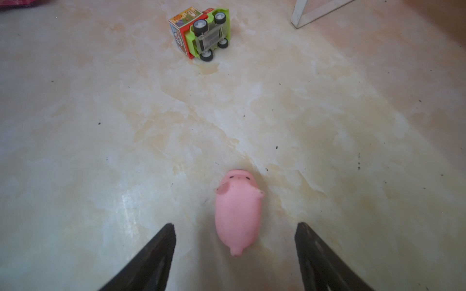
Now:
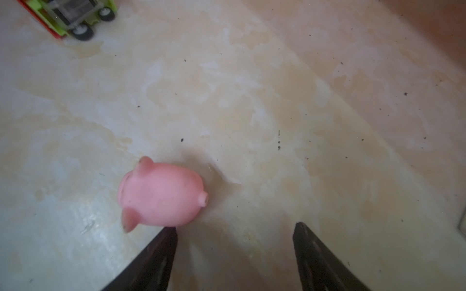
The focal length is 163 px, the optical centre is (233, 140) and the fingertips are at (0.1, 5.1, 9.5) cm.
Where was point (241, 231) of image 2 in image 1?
[324, 233]
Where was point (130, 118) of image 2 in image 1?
[238, 124]
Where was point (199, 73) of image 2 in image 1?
[290, 95]
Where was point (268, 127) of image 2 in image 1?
[349, 149]
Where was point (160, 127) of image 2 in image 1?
[260, 134]
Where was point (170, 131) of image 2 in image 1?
[268, 139]
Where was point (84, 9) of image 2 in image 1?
[214, 40]
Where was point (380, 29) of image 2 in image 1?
[461, 73]
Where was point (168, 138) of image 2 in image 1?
[266, 144]
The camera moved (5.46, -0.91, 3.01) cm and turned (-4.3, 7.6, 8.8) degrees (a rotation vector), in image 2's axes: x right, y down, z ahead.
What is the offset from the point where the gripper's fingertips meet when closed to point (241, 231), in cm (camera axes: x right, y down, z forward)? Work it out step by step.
Same point in image 1: (324, 233)
Lens distortion: small
Corrected for the turn = (324, 233) rotated by (4.3, -7.6, -8.8) degrees = (306, 200)
Shift in x = 306 - 241 = 65 px
Pixels from centre = 306 - 233 = 73 px
Depth = (focal length · move right - pixels from centre · move ahead) / shift = (163 · 5.46 - 73 · 3.01) / 65 = (889.98 - 219.73) / 65 = 670.25 / 65 = 10.3 cm
Right of the camera ≈ 0.5 cm
Down from the camera ≈ 5.4 cm
From the fingertips = (right, down, depth) - fingertips = (0.5, 5.4, 10.3) - (0.1, 5.1, 9.5) = (0.4, 0.3, 0.8) cm
If I closed now, would that point be between the fingertips? maybe
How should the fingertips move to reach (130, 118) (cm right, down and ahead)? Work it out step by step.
Same point in image 1: (238, 124)
Lens distortion: small
Corrected for the turn = (238, 124) rotated by (4.3, -7.6, -8.8) degrees = (213, 113)
Shift in x = 213 - 130 = 83 px
Pixels from centre = 213 - 233 = -20 px
Depth = (focal length · move right - pixels from centre · move ahead) / shift = (163 · 5.46 - (-20) · 3.01) / 83 = (889.98 - (-60.2)) / 83 = 950.18 / 83 = 11.4 cm
Right of the camera = (x - centre x) · depth / focal length = (130 - 233) · 11.4 / 163 = -7.2 cm
Down from the camera = (y - centre y) · depth / focal length = (118 - 140) · 11.4 / 163 = -1.5 cm
From the fingertips = (right, down, depth) - fingertips = (-7.2, -1.5, 11.4) - (0.1, 5.1, 9.5) = (-7.3, -6.6, 1.9) cm
If I closed now, would that point be between the fingertips? no
